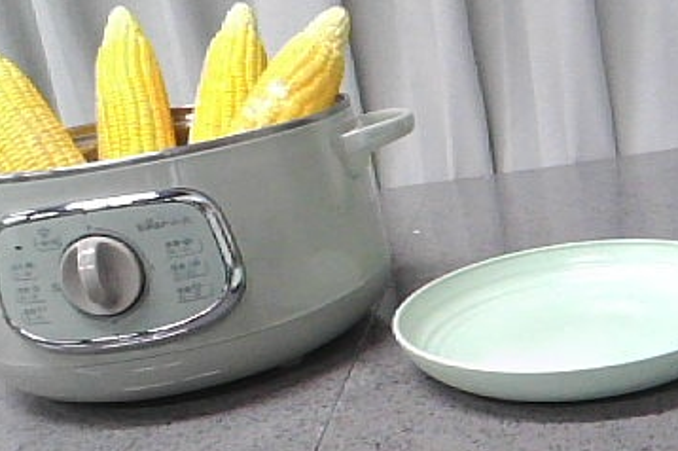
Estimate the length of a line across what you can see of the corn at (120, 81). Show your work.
True size ≈ 4.3 cm
Edges: (96, 83), (164, 80)
Apparent size = sqrt((164 - 96)^2 + (83 - 80)^2) = 68 px
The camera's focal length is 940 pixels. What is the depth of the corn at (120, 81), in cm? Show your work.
Depth = focal length * true size / apparent size = 940 * 4.3 / 68 = 59.4 cm
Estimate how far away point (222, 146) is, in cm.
47.0
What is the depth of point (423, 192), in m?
0.963
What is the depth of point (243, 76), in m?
0.619
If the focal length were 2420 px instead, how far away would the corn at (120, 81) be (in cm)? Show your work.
Depth = focal length * true size / apparent size = 2420 * 4.3 / 68 = 153.0 cm
